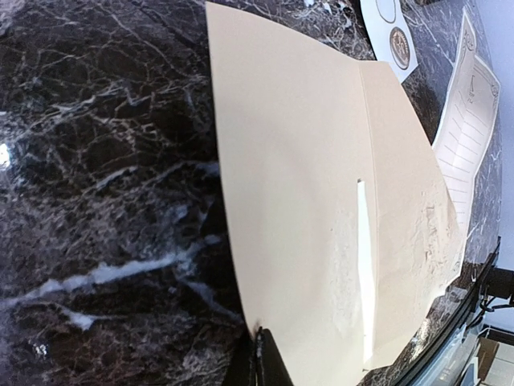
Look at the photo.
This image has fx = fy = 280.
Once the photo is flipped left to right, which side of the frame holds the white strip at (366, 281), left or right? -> Left
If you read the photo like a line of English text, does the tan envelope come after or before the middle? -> After
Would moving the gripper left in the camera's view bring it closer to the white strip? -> No
